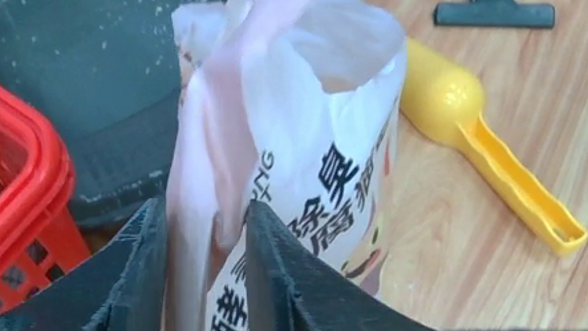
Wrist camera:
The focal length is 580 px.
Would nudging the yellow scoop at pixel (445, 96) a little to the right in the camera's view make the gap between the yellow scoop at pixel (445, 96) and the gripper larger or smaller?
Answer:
larger
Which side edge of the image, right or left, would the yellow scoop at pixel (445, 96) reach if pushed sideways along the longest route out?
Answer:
left
